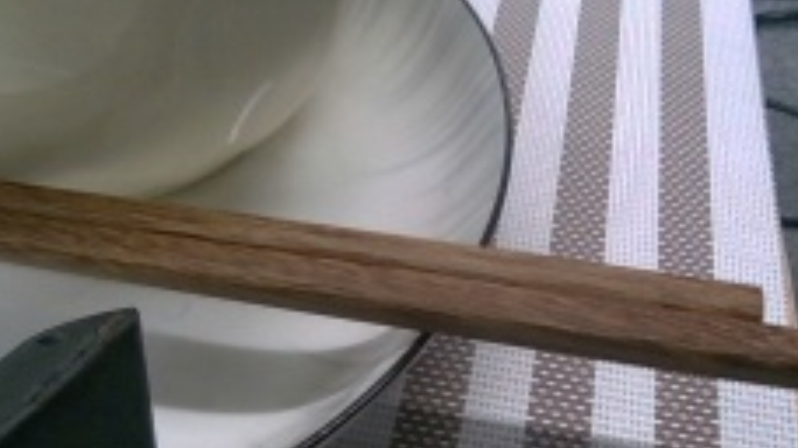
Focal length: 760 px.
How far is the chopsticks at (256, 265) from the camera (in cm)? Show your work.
True size: about 1.3 cm
Endpoints: (251, 301), (264, 218)
Size in the image = sqrt((264 - 251)^2 + (301 - 218)^2) = 84 px
Depth = focal length * true size / size in the image = 760 * 1.3 / 84 = 11.8 cm
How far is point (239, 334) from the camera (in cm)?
13.5
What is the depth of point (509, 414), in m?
0.136
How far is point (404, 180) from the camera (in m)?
0.155
